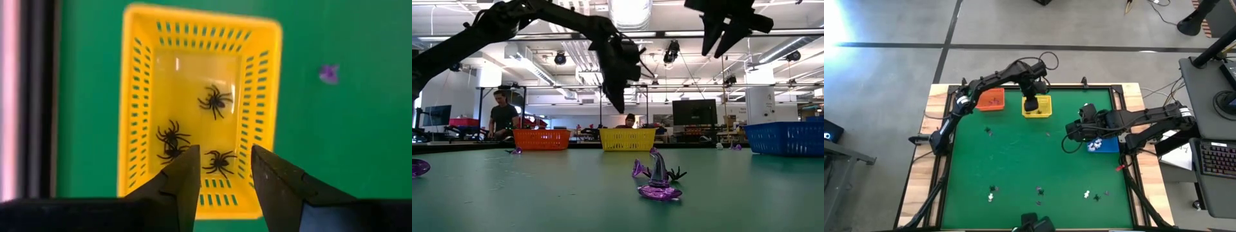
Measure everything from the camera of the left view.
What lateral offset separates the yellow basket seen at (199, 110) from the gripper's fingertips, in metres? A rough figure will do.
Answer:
left: 0.02 m
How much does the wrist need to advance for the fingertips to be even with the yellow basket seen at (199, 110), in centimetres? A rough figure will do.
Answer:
around 10 cm
